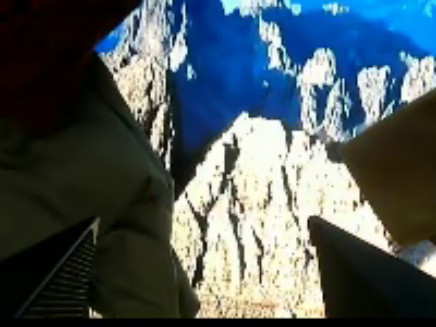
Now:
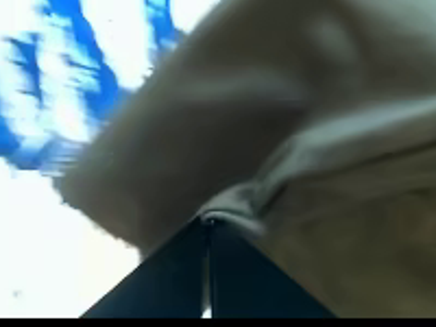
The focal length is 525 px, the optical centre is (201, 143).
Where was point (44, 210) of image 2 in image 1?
[316, 165]
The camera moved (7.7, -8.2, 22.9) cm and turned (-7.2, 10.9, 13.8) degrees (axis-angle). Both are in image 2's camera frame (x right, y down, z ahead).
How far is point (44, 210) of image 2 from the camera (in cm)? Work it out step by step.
In image 1: (316, 165)
Lens distortion: small
With the camera's turn undone = (316, 165) rotated by (7.2, -10.9, -13.8) degrees = (209, 84)
Shift in x = 209 - 44 = 165 px
Pixels from centre = 209 - 201 = 8 px
Depth = (focal length * move right - pixels from centre * move ahead) / shift = (525 * 7.7 - 8 * 22.9) / 165 = (4042.5 - 183.2) / 165 = 3859.3 / 165 = 23.4 cm
